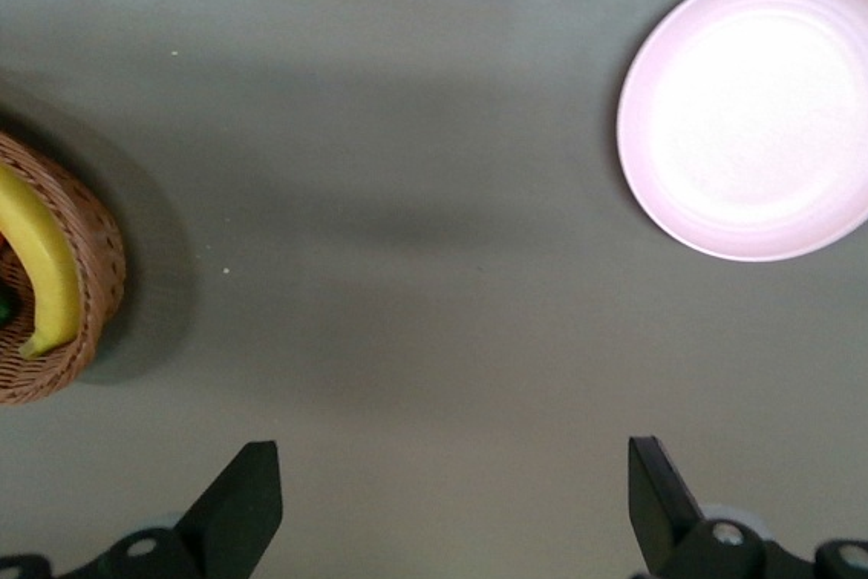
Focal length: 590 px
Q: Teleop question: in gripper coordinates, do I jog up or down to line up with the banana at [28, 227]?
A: To aim directly at the banana at [28, 227], the end effector must shift, in its own frame, up.
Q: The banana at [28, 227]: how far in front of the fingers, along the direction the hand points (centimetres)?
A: The along-axis distance from the fingertips to the banana at [28, 227] works out to 29.2 centimetres.
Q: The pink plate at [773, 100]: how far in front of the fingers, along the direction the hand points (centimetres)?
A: The along-axis distance from the fingertips to the pink plate at [773, 100] works out to 25.6 centimetres.
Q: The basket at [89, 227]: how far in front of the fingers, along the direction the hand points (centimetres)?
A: The along-axis distance from the fingertips to the basket at [89, 227] works out to 31.2 centimetres.
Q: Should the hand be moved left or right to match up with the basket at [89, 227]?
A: For alignment with the basket at [89, 227], the direction of travel is left.
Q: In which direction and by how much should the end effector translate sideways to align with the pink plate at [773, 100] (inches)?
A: Laterally, the pink plate at [773, 100] lies away from the gripper tips by 8.1 inches right.
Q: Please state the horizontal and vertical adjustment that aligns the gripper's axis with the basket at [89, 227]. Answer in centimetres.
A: The in-plane displacement from the gripper axis to the basket at [89, 227] amounts to 30.8 centimetres left and 2.9 centimetres up.
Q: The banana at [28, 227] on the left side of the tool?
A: yes
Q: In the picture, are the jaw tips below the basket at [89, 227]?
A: Yes.
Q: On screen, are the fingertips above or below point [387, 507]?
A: The fingertips appear above point [387, 507] in the photo.
